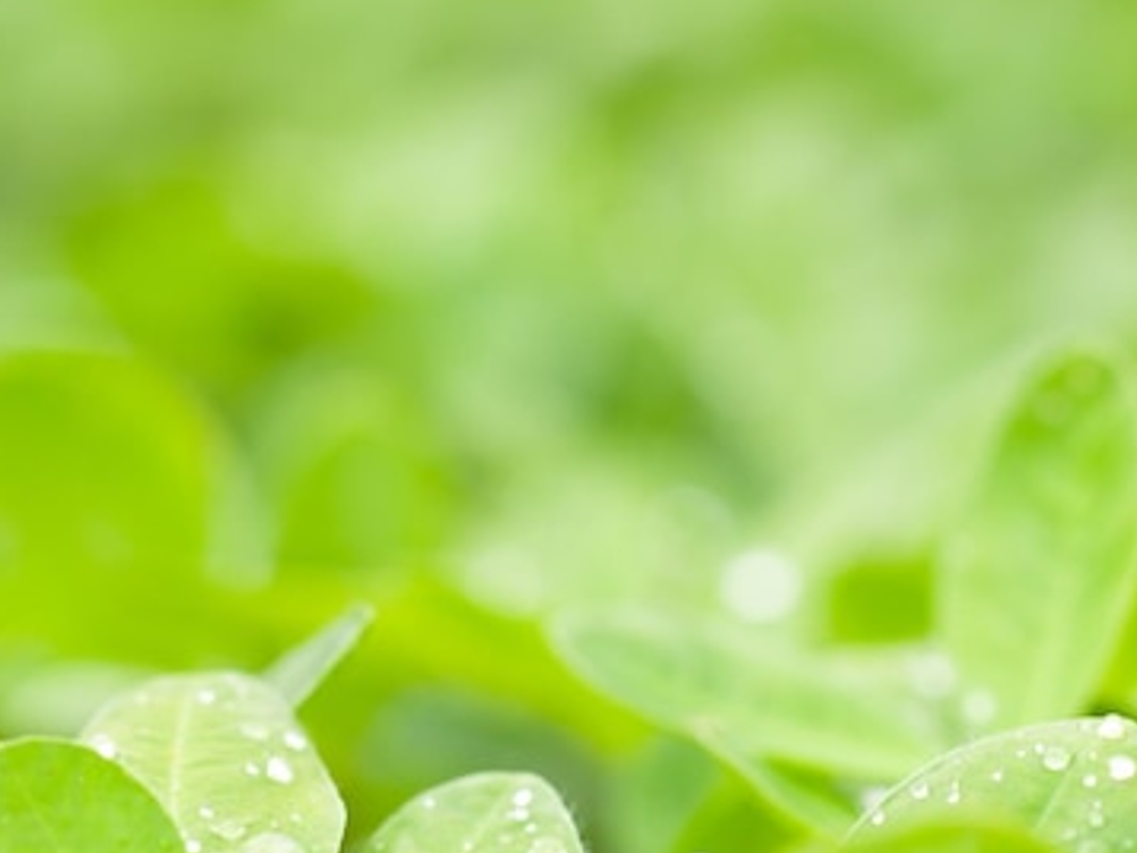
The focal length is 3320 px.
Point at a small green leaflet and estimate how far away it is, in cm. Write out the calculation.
Location: (1052, 539)
Opposite edges: (1001, 724), (1103, 354)
Size in pixels = √((1103 − 1001)² + (724 − 354)²) = 384 px
Actual size ≈ 2.4 cm
Depth = focal length × actual size / size in pixels = 3320 × 2.4 / 384 = 20.8 cm
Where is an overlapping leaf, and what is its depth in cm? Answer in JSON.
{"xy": [1081, 813], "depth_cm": 16.4}
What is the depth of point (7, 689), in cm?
23.8
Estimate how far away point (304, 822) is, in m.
0.168
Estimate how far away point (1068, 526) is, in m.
0.206
